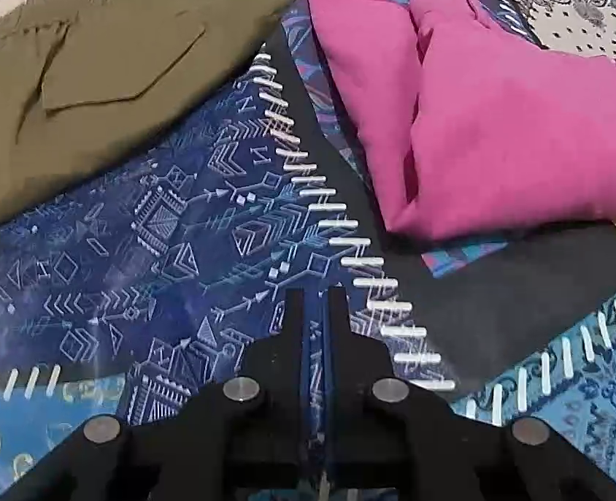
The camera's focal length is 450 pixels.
Measured from the camera, the spot at (13, 14) is eleven inches away.
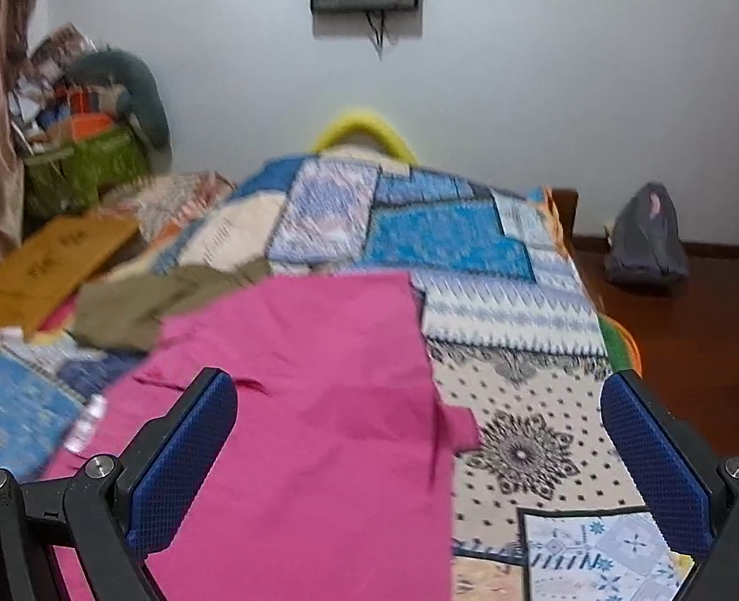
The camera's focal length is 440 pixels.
Measured from the camera, the spot at (359, 172) is thirty-five inches away.
